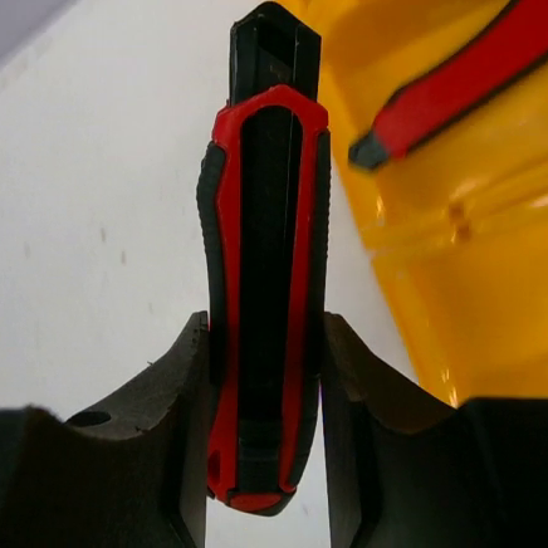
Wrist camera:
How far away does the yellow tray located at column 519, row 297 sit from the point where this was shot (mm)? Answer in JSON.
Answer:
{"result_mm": 278}
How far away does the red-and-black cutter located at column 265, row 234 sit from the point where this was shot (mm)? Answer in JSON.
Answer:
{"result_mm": 120}
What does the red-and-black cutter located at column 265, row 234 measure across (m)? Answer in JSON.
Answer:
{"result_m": 0.030}
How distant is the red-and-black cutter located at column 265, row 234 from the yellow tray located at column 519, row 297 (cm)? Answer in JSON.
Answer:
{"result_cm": 21.4}
